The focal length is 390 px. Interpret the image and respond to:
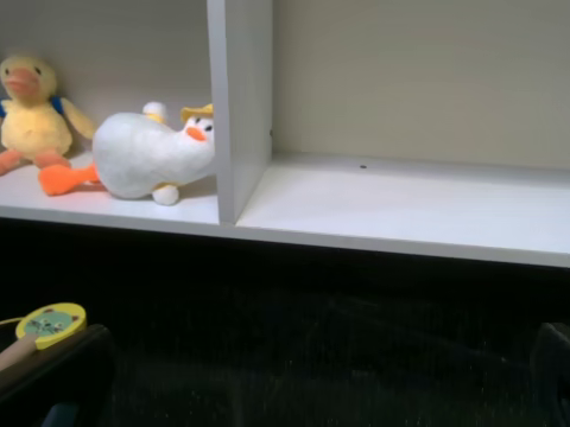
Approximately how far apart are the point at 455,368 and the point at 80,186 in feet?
1.220

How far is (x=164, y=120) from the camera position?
0.368 metres

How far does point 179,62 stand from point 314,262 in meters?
0.267

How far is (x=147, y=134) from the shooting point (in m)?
0.335

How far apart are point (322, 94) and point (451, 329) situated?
0.961 ft

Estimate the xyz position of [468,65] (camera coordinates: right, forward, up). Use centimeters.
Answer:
(20.6, 42.8, 16.6)

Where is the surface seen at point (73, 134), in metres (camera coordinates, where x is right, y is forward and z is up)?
(-0.248, 0.464, 0.093)

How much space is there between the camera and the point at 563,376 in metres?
0.080

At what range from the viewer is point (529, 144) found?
456 millimetres

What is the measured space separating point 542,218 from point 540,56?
0.645 ft

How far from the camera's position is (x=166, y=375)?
0.968ft

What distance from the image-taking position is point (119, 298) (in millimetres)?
374

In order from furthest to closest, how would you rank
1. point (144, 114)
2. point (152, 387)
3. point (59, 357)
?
1. point (144, 114)
2. point (152, 387)
3. point (59, 357)

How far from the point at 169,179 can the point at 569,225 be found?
35.7 cm

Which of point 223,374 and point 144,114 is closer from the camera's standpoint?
point 223,374

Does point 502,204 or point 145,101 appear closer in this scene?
point 502,204

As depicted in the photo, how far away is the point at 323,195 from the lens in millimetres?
382

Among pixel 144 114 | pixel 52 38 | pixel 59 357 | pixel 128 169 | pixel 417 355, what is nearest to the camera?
pixel 59 357

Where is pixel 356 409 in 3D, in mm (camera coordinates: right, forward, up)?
(51, 270, -138)

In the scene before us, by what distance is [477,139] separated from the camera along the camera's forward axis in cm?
46.1

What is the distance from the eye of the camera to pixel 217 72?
270 mm

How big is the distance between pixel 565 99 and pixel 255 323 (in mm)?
423

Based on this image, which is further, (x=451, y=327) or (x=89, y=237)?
(x=89, y=237)
